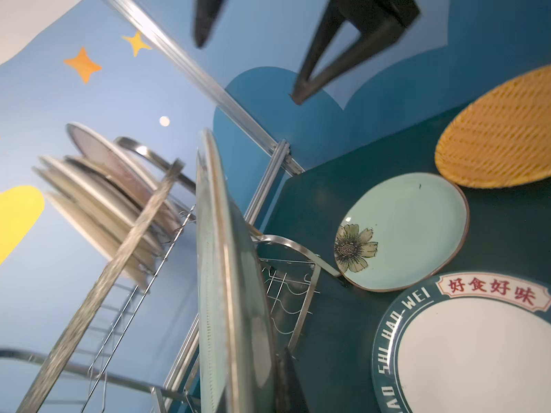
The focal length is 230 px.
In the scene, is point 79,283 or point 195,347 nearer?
point 79,283

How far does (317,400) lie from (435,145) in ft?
1.467

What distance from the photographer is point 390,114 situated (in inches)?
22.11

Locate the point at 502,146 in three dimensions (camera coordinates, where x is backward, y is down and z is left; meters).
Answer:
(-0.347, -0.075, -0.307)

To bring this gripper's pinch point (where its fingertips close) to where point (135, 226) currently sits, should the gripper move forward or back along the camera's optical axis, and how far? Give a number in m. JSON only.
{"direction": "forward", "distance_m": 0.132}

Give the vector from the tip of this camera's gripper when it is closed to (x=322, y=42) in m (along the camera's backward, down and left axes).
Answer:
(-0.099, -0.174, -0.043)

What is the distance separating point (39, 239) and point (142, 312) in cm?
24.9

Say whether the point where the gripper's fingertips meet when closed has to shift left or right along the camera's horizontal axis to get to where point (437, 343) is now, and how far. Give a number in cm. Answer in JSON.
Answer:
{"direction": "right", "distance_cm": 19.0}

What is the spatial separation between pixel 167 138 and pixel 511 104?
66.4 cm

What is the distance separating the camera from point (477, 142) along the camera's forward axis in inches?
14.71

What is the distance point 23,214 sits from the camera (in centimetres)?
41.1

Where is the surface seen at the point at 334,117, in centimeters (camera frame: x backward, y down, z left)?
(-62.3, -20.9, -14.8)

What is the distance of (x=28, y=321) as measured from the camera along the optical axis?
391mm

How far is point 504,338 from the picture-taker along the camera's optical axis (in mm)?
234

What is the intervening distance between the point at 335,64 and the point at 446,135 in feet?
1.077

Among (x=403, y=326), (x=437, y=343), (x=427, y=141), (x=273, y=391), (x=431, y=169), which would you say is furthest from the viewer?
(x=427, y=141)

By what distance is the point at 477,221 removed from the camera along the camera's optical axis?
0.321 m

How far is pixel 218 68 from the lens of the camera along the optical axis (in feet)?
2.113

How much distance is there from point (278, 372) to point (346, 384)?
308 mm

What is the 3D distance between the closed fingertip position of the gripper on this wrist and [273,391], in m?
0.024

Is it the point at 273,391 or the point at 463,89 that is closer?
the point at 273,391

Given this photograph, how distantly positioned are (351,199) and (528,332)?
1.058 ft

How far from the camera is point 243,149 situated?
0.714m

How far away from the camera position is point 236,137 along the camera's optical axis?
70.4 centimetres

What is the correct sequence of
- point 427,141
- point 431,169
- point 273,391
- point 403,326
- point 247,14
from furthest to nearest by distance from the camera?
point 247,14
point 427,141
point 431,169
point 403,326
point 273,391

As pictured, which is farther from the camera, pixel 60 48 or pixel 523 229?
pixel 60 48

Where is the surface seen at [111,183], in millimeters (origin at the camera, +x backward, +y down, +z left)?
(-229, -22, 172)
